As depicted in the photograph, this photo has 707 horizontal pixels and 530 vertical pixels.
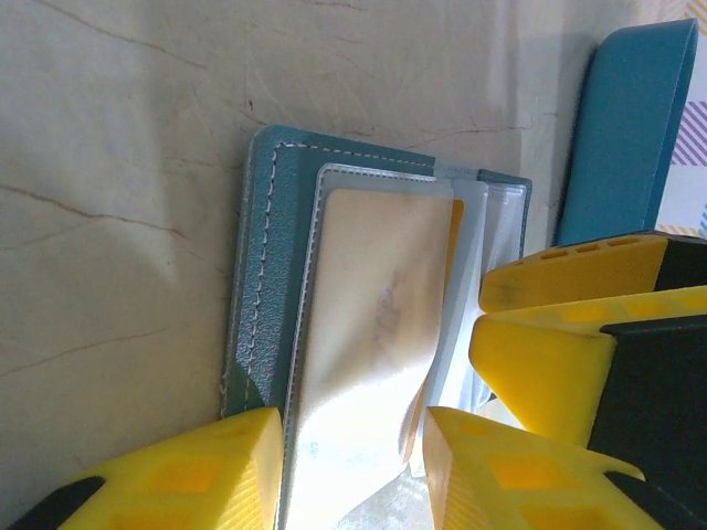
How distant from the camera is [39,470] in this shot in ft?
0.20

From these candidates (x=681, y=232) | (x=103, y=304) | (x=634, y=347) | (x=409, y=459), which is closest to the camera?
(x=103, y=304)

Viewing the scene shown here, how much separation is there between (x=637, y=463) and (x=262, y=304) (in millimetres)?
85

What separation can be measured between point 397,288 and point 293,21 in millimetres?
63

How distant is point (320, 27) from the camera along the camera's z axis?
8.6cm

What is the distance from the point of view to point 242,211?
7.7cm

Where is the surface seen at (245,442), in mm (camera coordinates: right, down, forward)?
(-17, 30, 73)

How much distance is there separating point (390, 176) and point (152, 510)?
3.01 inches

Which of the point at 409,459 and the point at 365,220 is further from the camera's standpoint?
the point at 409,459

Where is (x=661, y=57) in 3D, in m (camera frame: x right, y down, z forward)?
(0.157, -0.104, 0.215)

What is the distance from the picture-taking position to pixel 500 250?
0.558 feet

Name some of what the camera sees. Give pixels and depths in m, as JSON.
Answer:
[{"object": "orange credit card", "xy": [454, 230], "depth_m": 0.128}, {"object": "holder", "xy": [624, 133], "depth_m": 0.229}]

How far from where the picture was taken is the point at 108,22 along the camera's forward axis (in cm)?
5.7

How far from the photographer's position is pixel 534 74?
183 millimetres

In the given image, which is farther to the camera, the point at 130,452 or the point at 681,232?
the point at 681,232

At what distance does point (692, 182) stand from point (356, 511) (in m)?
0.72

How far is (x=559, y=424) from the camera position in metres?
0.10

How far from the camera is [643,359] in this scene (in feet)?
0.28
